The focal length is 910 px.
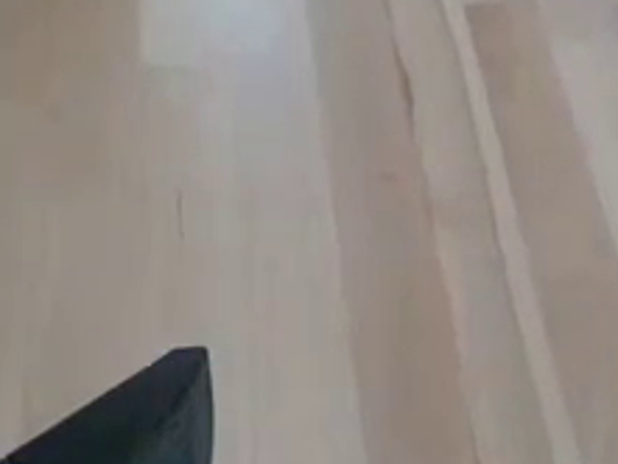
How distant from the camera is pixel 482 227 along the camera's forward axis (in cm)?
45.2

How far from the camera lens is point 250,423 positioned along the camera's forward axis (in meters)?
0.38

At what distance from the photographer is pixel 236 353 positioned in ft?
1.30

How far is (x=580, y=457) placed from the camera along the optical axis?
0.39 metres

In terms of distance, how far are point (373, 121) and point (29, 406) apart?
0.739 feet

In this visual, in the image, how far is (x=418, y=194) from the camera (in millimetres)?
459

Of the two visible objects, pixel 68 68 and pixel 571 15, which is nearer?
pixel 68 68

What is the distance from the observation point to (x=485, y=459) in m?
0.39

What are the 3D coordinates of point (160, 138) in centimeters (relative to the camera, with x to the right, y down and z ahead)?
(-7.4, -4.7, 45.6)

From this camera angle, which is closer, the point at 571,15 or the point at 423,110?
the point at 423,110

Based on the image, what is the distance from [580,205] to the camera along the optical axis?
18.46 inches

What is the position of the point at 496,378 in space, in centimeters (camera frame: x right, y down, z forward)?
(8.4, 6.6, 40.7)

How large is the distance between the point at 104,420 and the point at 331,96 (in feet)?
1.36

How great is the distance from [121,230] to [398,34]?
0.20 metres

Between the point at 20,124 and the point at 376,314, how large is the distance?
197 millimetres

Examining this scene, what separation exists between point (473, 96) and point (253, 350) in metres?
0.20

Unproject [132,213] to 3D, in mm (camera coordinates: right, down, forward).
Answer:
(-83, -8, 429)

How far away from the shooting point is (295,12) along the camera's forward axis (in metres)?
0.52

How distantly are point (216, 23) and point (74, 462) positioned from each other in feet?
1.48

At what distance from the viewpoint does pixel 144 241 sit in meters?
0.42
